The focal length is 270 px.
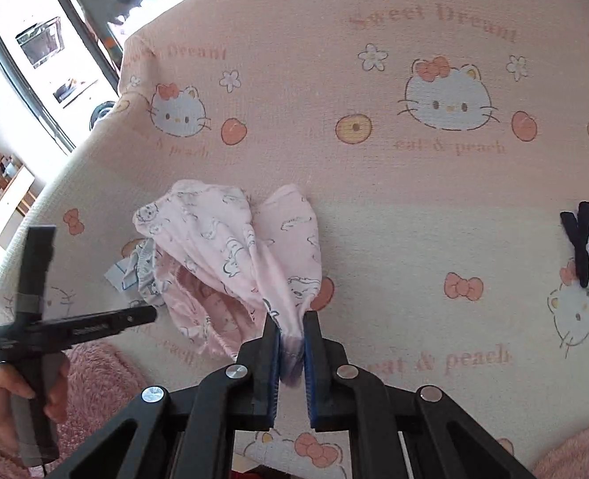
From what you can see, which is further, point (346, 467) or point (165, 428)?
point (346, 467)

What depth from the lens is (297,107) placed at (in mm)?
493

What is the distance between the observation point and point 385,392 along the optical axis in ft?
0.210

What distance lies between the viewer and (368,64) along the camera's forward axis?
1.376ft

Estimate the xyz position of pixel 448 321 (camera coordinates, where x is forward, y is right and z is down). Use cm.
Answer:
(27.9, 18.6, 9.6)

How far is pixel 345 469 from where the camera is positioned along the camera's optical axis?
0.207 metres

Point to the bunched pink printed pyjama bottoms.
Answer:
(242, 249)

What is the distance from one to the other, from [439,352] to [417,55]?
0.492m

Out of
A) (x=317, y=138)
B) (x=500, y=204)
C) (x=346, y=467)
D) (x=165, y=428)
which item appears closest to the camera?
(x=165, y=428)

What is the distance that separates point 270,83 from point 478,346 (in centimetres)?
56.3

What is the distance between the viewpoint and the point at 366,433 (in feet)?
0.166

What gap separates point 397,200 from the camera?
40.6 cm

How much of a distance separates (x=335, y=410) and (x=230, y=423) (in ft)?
0.096

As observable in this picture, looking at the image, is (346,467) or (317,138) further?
(317,138)

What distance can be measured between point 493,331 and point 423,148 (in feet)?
1.066

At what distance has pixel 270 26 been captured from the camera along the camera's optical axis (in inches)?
16.49

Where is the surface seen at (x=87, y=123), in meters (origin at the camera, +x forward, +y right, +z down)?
(1.359, -1.416, -0.827)

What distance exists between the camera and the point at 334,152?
482 millimetres
